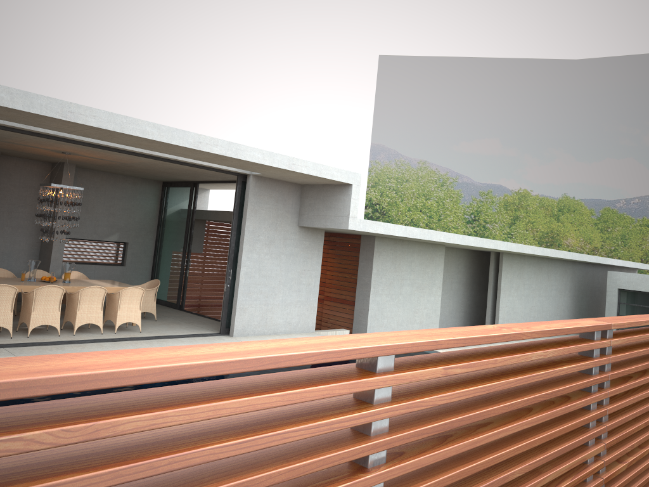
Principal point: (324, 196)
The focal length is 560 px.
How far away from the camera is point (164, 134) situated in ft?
27.3

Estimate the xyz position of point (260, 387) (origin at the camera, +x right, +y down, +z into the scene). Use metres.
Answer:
(-0.15, 0.44, 1.29)

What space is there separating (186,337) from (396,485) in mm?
9517

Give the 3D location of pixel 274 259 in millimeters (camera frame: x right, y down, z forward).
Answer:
(-1066, 1336, 11846)

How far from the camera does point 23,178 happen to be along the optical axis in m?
12.8

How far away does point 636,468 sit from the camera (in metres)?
3.26

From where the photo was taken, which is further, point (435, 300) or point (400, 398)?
point (435, 300)

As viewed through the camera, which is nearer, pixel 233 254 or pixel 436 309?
pixel 233 254

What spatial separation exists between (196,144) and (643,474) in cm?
706

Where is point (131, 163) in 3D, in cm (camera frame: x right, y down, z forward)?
(-402, -68, 1167)

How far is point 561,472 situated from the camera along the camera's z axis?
2422 mm

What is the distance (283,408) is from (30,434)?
2.21 feet

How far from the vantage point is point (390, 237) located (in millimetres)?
14362

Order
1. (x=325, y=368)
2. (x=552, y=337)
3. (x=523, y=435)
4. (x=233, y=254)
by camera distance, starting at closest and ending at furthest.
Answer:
(x=325, y=368) → (x=523, y=435) → (x=233, y=254) → (x=552, y=337)

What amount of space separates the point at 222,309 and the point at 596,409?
9137 mm

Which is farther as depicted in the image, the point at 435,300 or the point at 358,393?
the point at 435,300

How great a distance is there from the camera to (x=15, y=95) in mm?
6872

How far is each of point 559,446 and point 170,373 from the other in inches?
80.8

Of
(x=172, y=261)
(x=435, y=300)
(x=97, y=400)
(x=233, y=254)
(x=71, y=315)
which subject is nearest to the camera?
(x=97, y=400)

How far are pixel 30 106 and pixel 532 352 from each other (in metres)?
6.79

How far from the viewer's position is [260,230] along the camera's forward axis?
38.0ft

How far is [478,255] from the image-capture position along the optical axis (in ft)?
68.9

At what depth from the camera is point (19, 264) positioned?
12741 mm
